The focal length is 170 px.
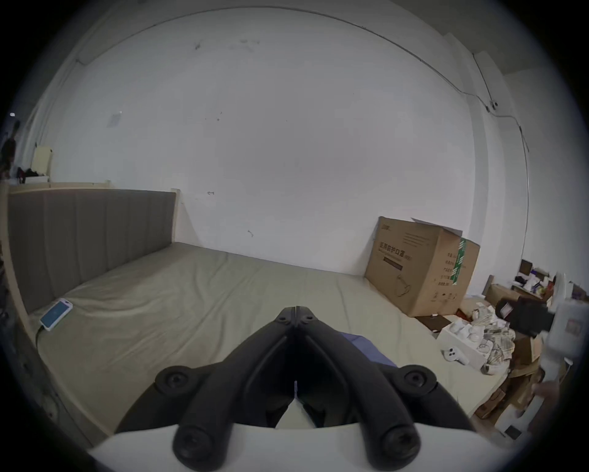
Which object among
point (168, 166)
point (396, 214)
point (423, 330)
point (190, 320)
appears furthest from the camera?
point (396, 214)

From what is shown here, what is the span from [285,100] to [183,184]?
0.97 metres

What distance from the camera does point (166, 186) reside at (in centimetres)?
105.5

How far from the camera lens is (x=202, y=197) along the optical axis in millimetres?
1109

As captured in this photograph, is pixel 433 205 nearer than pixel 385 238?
No

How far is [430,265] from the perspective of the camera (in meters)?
0.70

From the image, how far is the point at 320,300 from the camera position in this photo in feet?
2.58

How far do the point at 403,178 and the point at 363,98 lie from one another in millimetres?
753

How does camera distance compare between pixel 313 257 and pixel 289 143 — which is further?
pixel 313 257

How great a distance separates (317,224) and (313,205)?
138 millimetres

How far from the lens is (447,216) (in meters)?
1.32

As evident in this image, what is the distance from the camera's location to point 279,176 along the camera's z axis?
1142 millimetres

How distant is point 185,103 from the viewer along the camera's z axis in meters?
0.94

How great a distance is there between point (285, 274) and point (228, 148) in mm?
936

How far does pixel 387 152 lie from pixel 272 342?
1520 mm

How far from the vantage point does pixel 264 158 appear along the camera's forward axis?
1.11 metres

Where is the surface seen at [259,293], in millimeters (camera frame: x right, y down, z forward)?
(-154, 251, 739)

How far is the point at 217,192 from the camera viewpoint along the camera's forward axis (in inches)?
43.95

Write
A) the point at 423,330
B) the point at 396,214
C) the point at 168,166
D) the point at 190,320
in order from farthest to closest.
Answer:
the point at 396,214 > the point at 168,166 > the point at 423,330 > the point at 190,320

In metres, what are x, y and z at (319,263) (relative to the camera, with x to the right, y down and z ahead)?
(0.182, 0.201, 1.280)

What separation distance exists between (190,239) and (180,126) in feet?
2.94

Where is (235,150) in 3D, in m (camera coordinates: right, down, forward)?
(-0.413, -0.598, 1.075)

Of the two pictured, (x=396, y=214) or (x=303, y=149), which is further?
(x=396, y=214)
